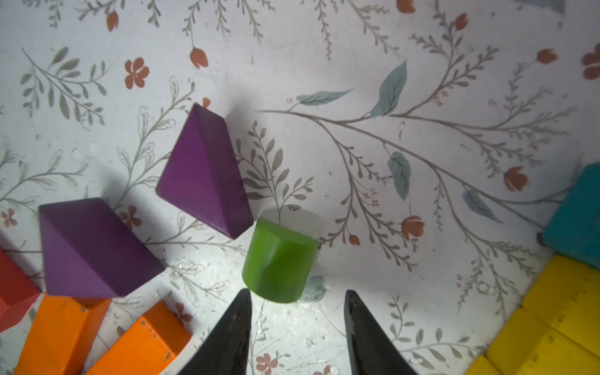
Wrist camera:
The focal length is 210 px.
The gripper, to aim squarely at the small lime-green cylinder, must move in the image up.
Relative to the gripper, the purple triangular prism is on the left.
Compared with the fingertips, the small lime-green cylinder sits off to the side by 1 centimeter left.
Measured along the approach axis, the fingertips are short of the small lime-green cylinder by 1 centimeter.
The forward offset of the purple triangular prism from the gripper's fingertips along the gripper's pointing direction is 2 centimeters.
